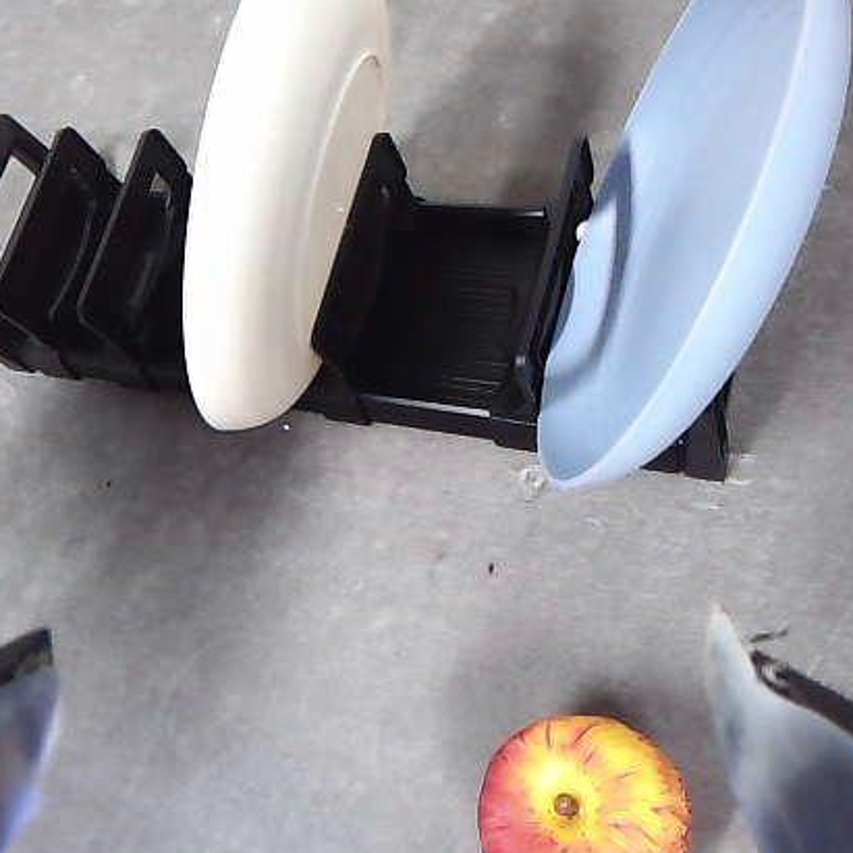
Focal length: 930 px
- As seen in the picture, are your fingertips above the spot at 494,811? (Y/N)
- Y.
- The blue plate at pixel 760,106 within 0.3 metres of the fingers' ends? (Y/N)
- Y
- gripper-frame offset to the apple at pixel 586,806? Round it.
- Move 6 centimetres to the right, 14 centimetres down and 13 centimetres forward.
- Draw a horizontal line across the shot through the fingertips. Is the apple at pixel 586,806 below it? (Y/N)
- Y.
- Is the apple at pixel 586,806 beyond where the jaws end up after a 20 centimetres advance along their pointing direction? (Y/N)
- N
